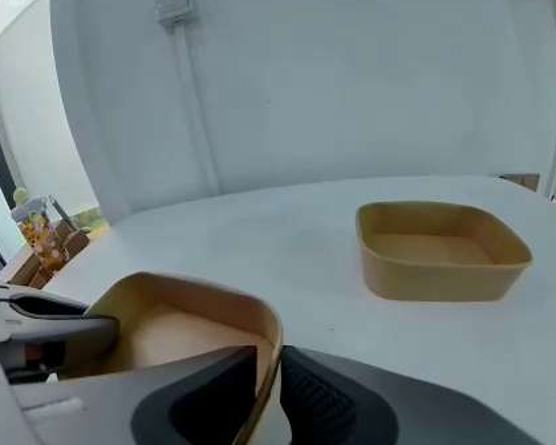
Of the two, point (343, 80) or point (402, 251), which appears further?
point (343, 80)

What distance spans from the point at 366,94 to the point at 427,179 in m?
0.265

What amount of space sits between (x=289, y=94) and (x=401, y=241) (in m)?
0.431

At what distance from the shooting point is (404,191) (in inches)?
14.85

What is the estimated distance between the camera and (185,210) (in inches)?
17.91

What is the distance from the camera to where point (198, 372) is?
0.065 m

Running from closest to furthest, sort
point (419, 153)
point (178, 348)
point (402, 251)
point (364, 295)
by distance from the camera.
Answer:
point (178, 348) < point (364, 295) < point (402, 251) < point (419, 153)

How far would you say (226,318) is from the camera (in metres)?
0.135

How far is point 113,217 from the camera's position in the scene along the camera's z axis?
508 mm

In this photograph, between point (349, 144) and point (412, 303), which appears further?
point (349, 144)

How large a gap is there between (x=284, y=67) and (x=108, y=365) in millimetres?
614

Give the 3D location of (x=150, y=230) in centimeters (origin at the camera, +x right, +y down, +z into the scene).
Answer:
(-27.1, 1.1, 38.4)

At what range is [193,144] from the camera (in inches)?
19.19

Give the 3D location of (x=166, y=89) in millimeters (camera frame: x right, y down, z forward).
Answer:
(-270, -337, 421)

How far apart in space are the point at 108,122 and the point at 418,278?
2.314 ft

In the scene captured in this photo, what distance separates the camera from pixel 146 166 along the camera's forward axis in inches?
19.39

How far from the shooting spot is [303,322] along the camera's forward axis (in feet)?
0.496

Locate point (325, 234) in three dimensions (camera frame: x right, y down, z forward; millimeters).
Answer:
(66, 16, 272)

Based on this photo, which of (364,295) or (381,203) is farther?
(381,203)

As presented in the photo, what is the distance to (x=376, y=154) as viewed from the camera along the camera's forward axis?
20.98 inches

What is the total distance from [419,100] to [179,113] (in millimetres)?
651

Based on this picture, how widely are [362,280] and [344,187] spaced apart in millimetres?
290

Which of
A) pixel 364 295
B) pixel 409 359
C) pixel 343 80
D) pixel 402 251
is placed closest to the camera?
pixel 409 359
